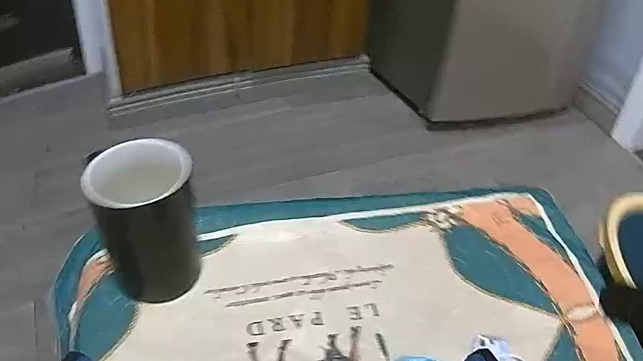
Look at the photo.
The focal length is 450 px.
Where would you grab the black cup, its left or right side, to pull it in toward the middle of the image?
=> Right
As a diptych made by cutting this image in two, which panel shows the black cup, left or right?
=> Left
